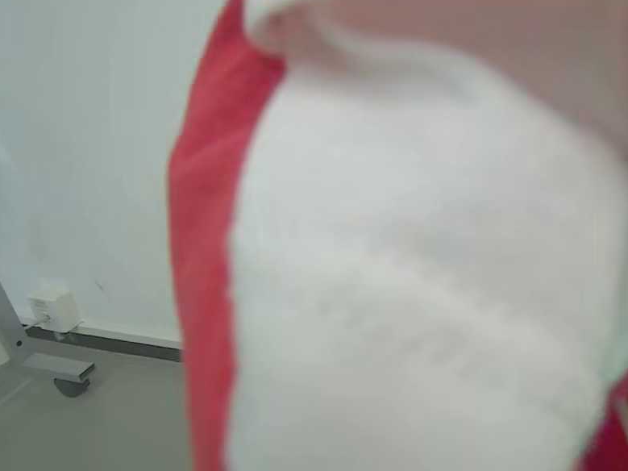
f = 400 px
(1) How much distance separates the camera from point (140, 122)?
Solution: 28.5 in
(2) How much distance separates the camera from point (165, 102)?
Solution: 27.2 in
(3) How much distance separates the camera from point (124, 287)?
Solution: 35.6 in
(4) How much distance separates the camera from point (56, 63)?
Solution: 29.3 in
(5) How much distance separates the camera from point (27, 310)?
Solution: 39.7 in
